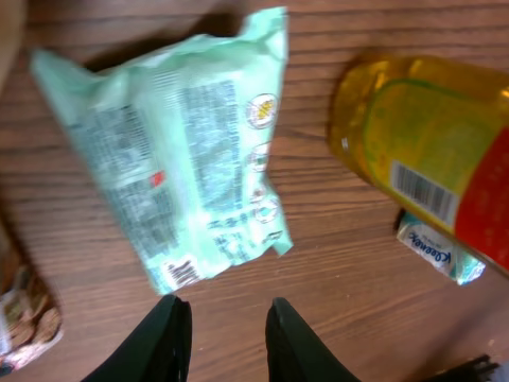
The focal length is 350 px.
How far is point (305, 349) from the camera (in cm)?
6.5
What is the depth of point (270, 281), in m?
0.230
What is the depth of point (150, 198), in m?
0.132
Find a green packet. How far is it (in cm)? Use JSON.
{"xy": [167, 118], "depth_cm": 11.6}
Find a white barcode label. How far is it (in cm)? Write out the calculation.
Pixel: (431, 196)
Endpoints: (391, 171), (455, 212)
Size in the image = √((455 − 391)² + (212 − 171)²) = 76 px
True size ≈ 3.0 cm
Distance from the camera = focal length × true size ÷ size in the image = 350 × 3.0 ÷ 76 = 13.8 cm
